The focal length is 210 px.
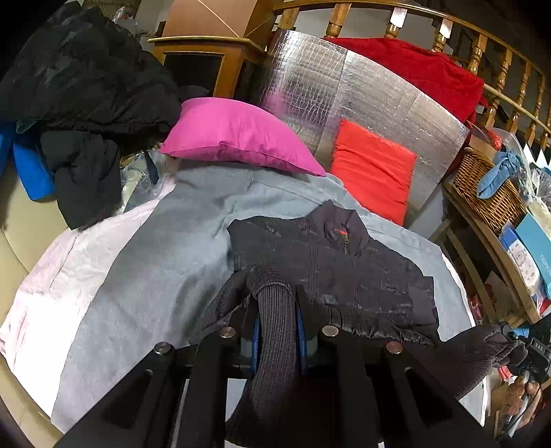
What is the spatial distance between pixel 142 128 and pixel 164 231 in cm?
23.0

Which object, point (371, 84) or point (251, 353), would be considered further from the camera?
point (371, 84)

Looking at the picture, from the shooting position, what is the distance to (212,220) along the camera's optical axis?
1.518 feet

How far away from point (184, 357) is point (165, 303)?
26.2 cm

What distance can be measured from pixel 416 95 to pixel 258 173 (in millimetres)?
821

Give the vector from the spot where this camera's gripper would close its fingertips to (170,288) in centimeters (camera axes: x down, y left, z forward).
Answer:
(4.9, 16.9, 17.9)

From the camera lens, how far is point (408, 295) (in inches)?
15.10

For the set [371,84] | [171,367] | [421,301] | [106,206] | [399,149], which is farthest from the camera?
[399,149]

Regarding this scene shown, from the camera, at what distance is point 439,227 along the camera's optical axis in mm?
981

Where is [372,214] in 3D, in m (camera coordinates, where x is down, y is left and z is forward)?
(-0.081, -0.345, 0.680)

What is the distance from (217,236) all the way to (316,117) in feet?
2.37

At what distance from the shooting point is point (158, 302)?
0.29 meters

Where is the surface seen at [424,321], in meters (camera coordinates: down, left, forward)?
(0.181, -0.329, 0.350)

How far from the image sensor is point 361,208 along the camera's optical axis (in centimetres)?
66.4

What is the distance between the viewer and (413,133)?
0.74 metres

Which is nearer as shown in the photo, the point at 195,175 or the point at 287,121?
the point at 195,175

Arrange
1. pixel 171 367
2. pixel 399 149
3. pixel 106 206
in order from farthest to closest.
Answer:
pixel 399 149
pixel 106 206
pixel 171 367

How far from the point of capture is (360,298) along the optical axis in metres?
0.34

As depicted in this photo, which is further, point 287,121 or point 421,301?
point 287,121

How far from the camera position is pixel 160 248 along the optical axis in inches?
14.31

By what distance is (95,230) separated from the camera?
33.0 centimetres

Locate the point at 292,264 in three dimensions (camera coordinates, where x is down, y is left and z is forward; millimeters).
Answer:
(46, -32, 361)

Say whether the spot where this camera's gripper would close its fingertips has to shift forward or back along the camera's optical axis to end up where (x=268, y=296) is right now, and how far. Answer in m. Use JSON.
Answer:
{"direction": "back", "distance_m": 0.024}

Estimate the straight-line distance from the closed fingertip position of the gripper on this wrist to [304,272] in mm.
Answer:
235

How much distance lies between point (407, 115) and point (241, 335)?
41.51 inches

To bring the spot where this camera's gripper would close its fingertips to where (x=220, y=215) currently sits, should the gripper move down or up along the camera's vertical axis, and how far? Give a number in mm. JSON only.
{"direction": "up", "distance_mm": 86}

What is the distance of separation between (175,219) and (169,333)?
0.26 m
